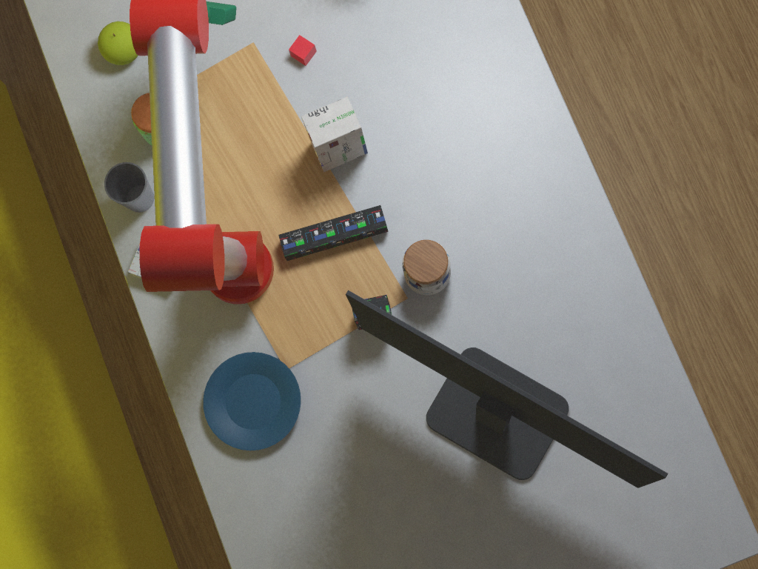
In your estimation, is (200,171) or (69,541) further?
(69,541)

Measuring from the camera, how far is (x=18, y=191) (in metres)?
3.179

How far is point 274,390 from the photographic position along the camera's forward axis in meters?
2.523

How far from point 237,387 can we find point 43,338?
55.4 centimetres

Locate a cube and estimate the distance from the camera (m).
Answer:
[302,50], 2.611 m

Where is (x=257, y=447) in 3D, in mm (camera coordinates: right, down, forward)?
(-220, 294, 2492)

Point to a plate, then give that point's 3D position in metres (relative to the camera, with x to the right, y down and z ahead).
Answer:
[252, 401], at (-0.232, 0.213, 2.521)

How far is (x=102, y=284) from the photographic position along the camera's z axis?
3.413 m

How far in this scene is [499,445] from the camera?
2.474 metres

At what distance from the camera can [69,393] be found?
2.897m

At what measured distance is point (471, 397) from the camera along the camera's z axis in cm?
249.4

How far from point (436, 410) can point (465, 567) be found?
0.926 feet

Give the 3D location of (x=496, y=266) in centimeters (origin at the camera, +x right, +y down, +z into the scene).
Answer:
(21.6, -3.3, 254.6)

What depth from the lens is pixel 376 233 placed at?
2.558 m

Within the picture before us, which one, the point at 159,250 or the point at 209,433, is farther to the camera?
the point at 209,433

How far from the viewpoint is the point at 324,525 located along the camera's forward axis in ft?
8.128

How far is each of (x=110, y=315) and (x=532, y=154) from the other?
1289 millimetres

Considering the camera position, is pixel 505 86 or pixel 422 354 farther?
pixel 505 86

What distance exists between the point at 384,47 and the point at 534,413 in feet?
2.785
